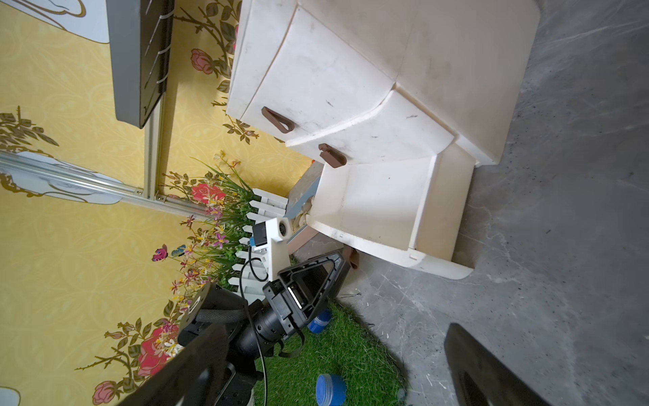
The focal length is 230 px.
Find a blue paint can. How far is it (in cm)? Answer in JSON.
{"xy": [330, 386], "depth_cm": 30.1}
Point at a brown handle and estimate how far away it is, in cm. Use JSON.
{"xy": [278, 120], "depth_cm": 24.2}
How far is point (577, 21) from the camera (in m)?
0.22
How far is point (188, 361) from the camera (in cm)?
7.3
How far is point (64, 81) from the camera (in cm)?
50.0
